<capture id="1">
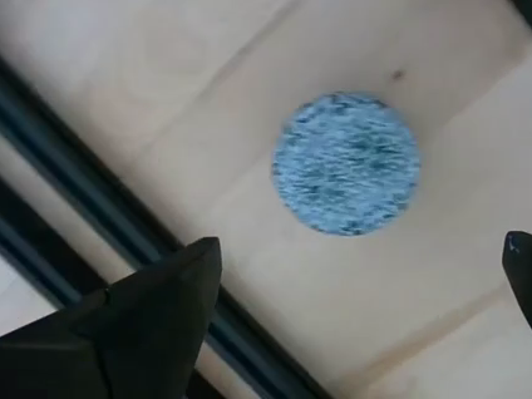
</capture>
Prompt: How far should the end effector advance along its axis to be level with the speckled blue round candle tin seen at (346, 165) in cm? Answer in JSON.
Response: {"answer_cm": 6.5}

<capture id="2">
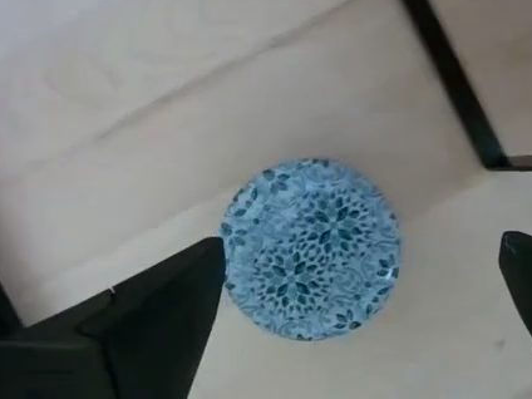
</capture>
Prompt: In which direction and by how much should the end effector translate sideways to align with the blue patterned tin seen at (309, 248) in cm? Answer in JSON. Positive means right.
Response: {"right_cm": -1.5}

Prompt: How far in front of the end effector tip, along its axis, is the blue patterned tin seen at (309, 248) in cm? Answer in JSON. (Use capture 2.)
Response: {"answer_cm": 2.6}

